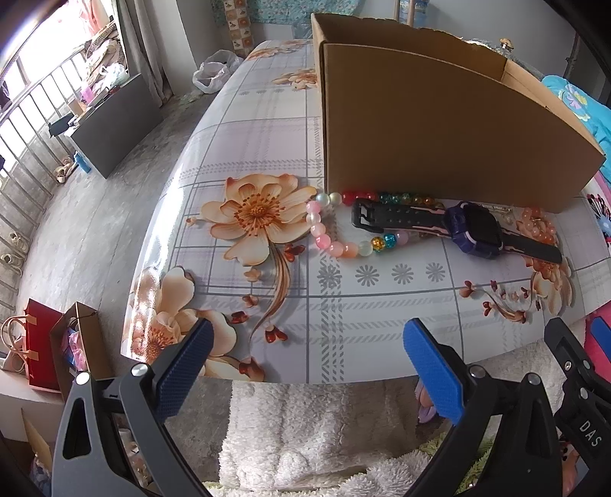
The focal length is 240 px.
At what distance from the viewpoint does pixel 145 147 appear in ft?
3.421

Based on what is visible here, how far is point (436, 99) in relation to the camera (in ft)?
0.301

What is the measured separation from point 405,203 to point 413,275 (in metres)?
0.057

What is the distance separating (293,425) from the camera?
0.500 ft

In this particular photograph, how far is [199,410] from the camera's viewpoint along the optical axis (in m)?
0.531

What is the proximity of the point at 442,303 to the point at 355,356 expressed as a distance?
69mm

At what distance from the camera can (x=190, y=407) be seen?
535mm

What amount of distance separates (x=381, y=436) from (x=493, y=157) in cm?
24.7

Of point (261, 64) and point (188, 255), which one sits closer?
point (188, 255)

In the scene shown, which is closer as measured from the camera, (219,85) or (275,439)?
(275,439)

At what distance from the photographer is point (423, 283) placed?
0.143 metres

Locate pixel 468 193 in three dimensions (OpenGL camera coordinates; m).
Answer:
(0.140, 0.055, -0.162)

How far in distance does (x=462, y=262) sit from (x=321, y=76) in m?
0.154

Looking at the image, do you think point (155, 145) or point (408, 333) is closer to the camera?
point (408, 333)

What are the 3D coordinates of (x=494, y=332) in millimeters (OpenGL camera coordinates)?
(136, -53, -122)

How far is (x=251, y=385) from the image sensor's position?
0.547 ft

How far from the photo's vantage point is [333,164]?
0.146m
